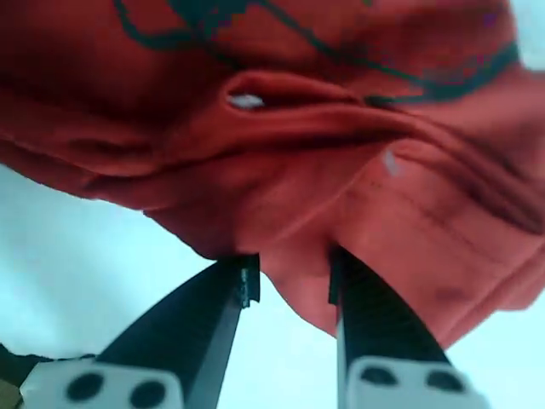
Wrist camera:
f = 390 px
the point at [244, 326] depth estimate: 8 inches
the point at [392, 79] depth estimate: 4 inches
the red shirt at [298, 153] depth estimate: 5 inches
the point at [205, 66] depth estimate: 5 inches
the point at [37, 192] depth estimate: 6 inches
